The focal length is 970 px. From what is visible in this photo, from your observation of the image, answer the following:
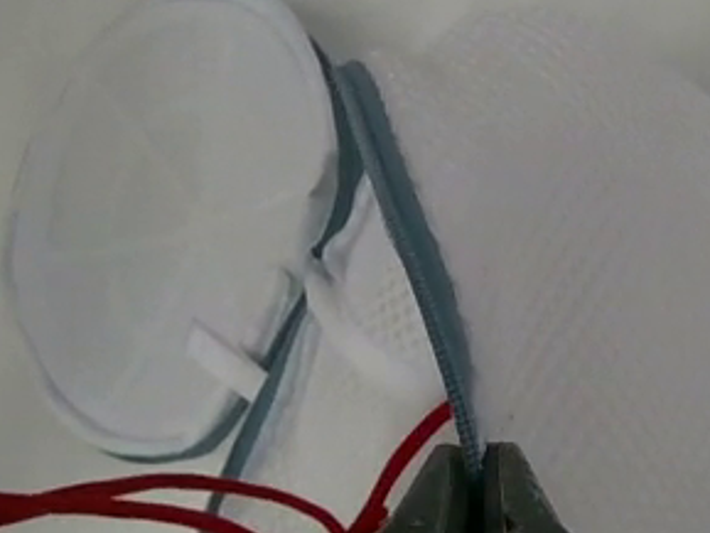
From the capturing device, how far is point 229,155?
0.340 m

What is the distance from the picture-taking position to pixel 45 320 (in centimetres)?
38.1

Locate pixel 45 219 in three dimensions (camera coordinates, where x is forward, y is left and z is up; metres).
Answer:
(0.391, 0.116, 0.017)

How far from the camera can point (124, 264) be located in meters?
0.362

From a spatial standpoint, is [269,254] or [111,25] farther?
[111,25]

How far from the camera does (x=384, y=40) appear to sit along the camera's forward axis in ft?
1.054

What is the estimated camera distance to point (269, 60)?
335mm

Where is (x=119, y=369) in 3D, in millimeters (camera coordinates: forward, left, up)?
(352, 81, -37)

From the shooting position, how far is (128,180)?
0.367 meters

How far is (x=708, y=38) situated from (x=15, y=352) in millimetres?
286

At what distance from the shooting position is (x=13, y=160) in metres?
0.419

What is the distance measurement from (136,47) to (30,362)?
124mm

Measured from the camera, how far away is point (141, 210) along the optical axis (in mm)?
360

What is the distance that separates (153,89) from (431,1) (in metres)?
0.112

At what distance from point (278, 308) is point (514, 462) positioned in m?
0.192

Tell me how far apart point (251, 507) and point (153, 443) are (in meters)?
0.046

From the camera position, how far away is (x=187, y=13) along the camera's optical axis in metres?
0.360

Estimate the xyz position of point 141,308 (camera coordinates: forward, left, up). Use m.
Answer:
(0.351, 0.073, -0.015)

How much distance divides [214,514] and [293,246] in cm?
9.1
